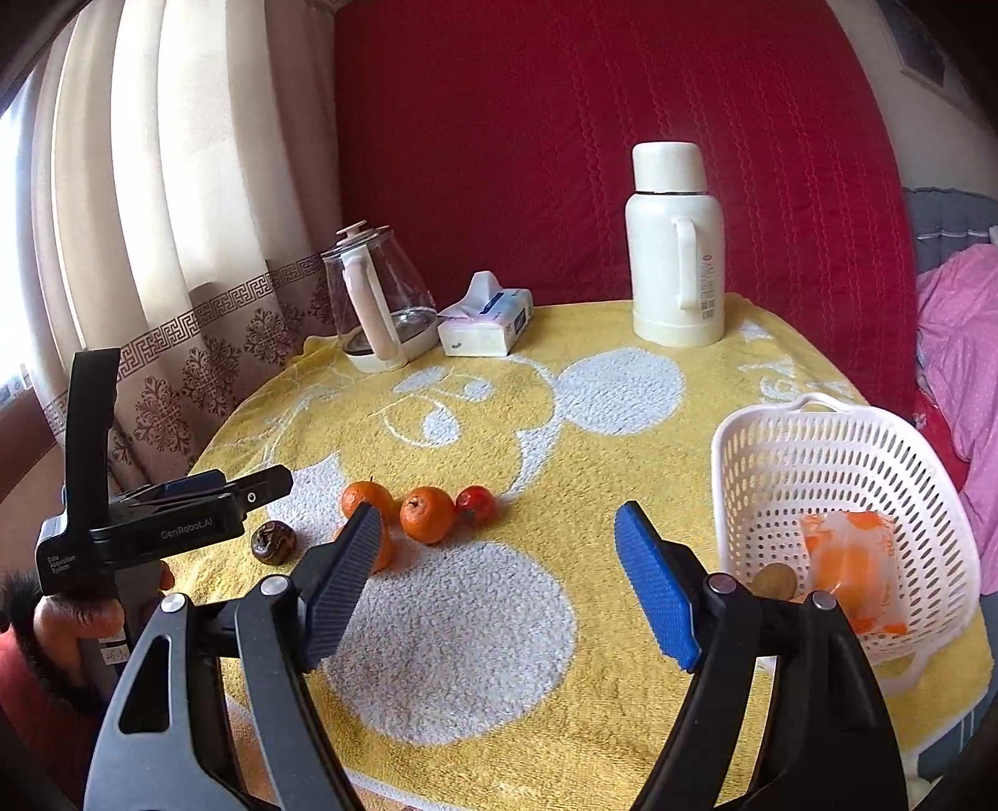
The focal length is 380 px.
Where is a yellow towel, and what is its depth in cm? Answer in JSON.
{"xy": [497, 671], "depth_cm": 16.8}
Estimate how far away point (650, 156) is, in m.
0.331
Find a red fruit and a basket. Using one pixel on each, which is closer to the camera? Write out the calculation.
Red fruit: pixel (476, 505), depth ≈ 25.2 cm
Basket: pixel (781, 463), depth ≈ 19.2 cm
Comparison: 19.2 < 25.2
Answer: basket
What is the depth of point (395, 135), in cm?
90.4
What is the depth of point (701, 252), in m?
0.351
